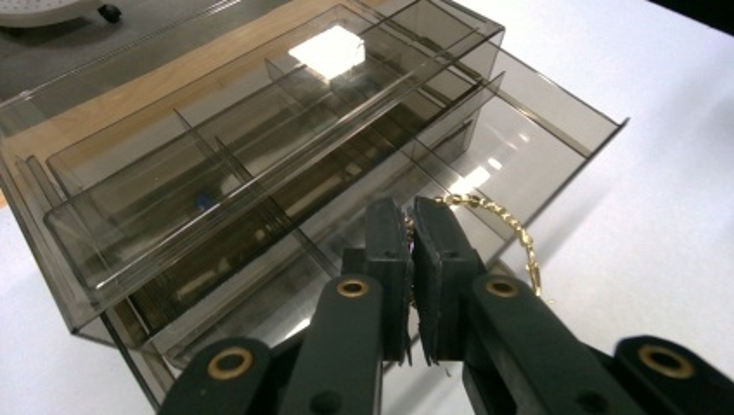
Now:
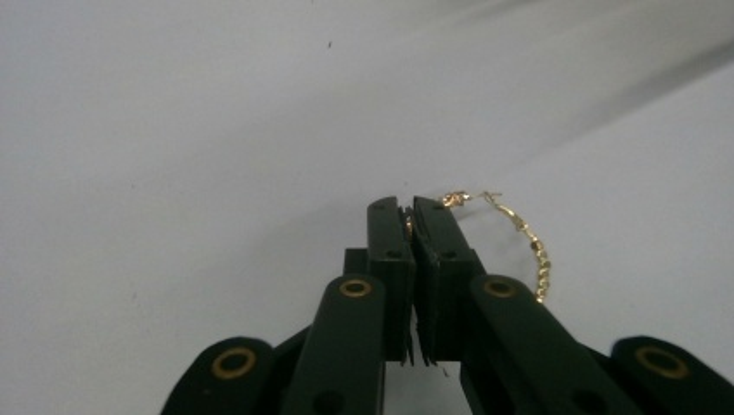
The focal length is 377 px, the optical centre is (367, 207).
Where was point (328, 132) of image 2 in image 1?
out of view
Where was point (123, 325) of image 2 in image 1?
out of view
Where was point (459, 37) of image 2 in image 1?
out of view
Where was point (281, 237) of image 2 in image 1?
out of view
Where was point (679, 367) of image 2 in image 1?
on the gripper
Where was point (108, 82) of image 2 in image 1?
out of view
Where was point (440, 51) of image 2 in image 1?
out of view
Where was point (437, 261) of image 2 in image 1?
on the gripper
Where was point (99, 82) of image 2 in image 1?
out of view
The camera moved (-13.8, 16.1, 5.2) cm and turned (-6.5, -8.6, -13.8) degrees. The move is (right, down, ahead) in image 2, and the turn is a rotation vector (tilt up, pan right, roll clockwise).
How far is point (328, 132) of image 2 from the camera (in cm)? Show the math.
Match in image 1: out of view, so can't triangulate
Estimated depth ≈ 14.6 cm
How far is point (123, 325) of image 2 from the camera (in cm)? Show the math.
Match in image 1: out of view, so can't triangulate
Estimated depth ≈ 11.8 cm
